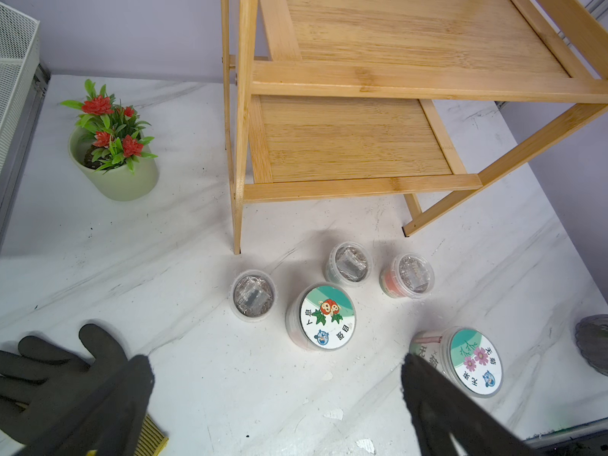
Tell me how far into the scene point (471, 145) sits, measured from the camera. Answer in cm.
Estimated at 69.3 cm.

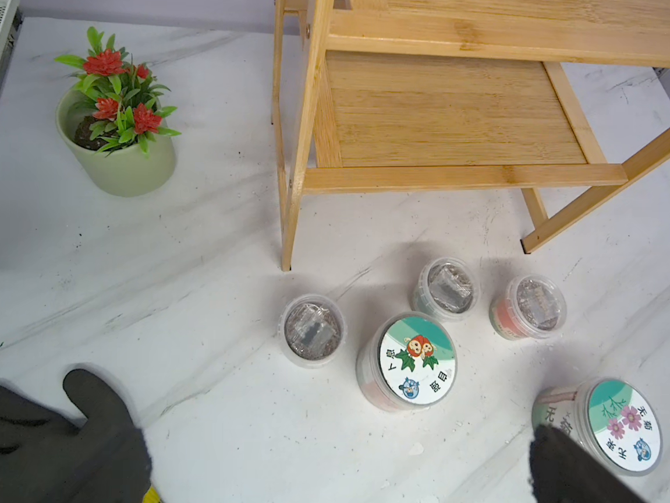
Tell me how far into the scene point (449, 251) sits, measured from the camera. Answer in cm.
Estimated at 53.0 cm.

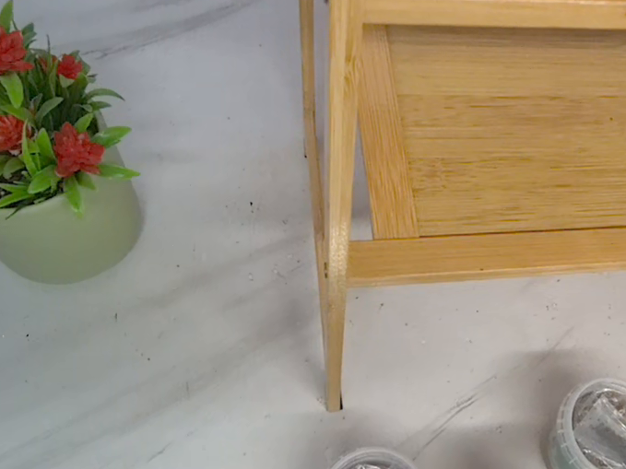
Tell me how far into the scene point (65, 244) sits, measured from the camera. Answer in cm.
Estimated at 44.8 cm.

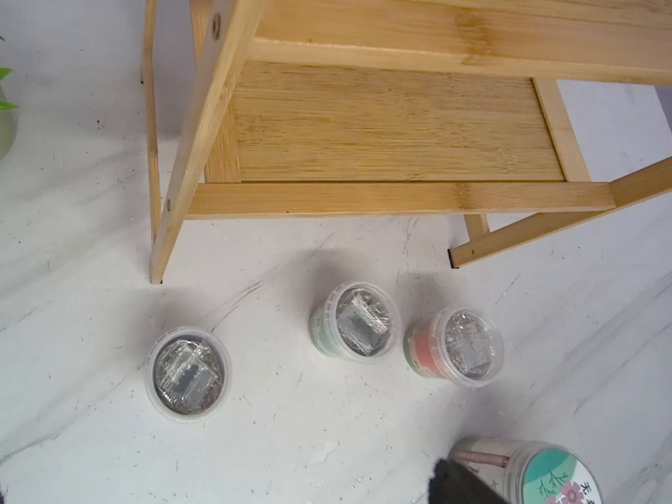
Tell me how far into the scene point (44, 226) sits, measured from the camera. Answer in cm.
Estimated at 35.9 cm.

